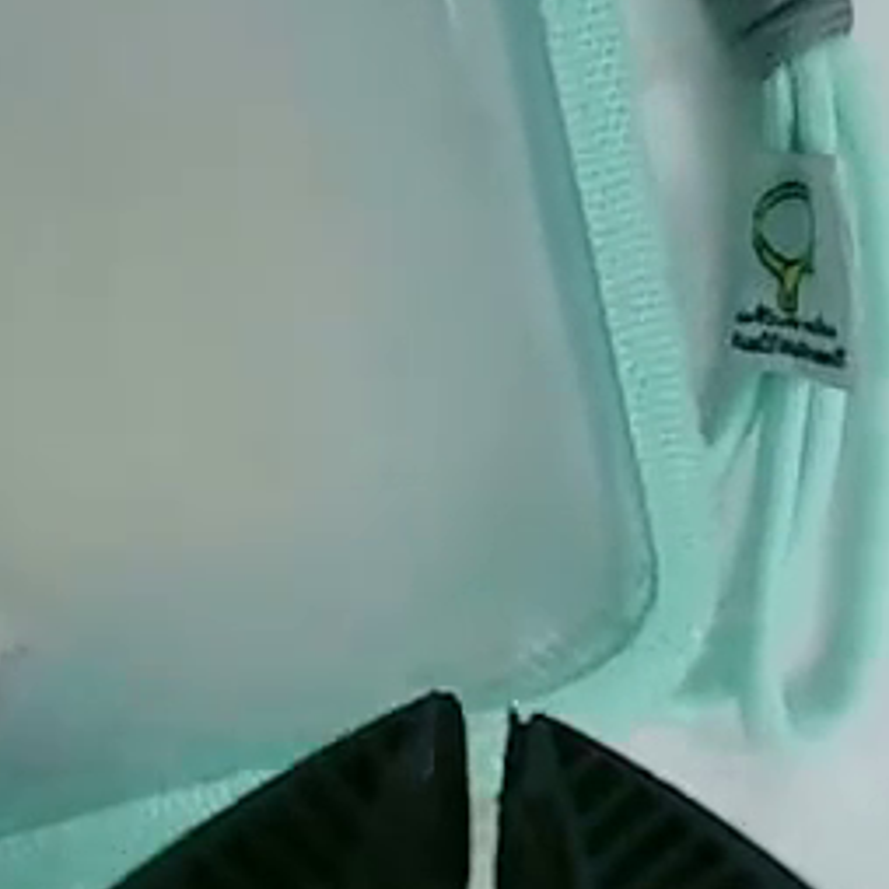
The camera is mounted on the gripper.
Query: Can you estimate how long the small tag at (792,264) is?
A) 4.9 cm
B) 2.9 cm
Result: B)
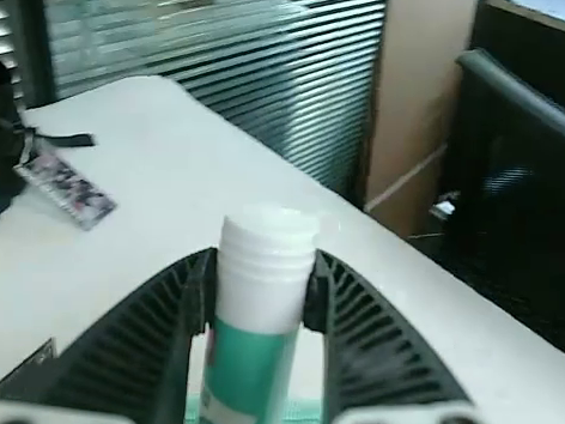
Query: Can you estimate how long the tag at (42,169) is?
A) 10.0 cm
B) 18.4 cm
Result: A)
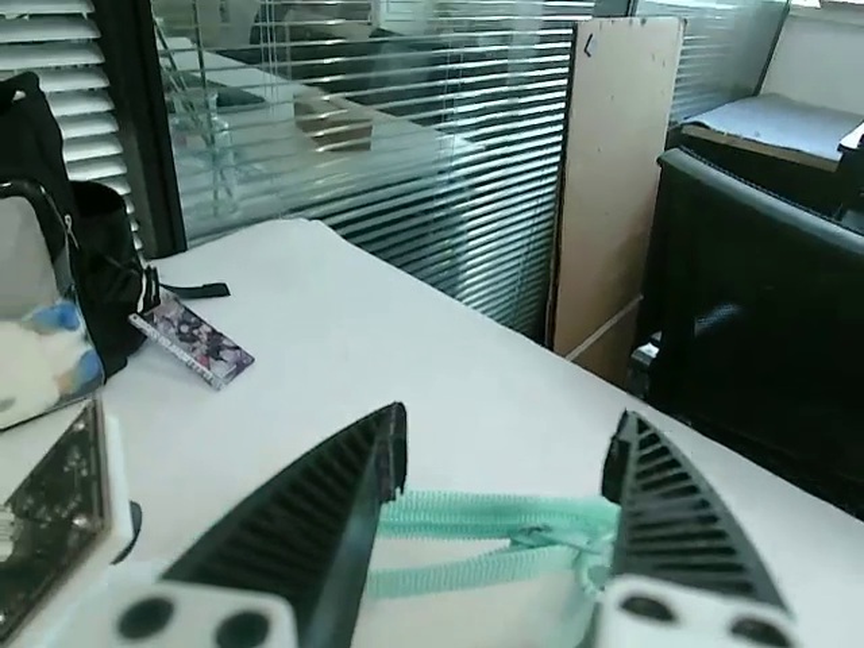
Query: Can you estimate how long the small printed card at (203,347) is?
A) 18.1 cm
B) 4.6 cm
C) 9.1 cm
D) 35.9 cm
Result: C)
